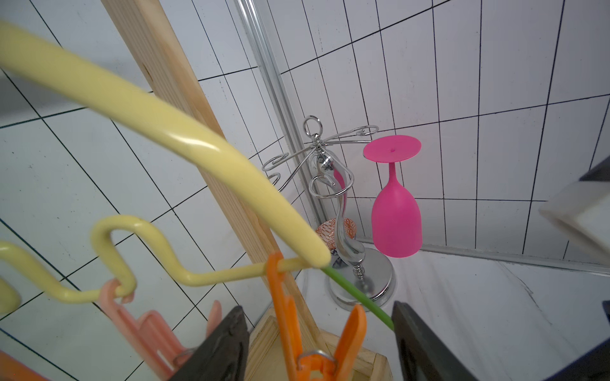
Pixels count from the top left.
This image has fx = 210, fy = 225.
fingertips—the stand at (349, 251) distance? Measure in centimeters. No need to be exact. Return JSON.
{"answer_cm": 33}

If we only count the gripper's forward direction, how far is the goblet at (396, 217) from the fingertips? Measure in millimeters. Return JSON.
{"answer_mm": 207}

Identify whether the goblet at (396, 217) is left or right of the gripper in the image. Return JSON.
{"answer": "right"}

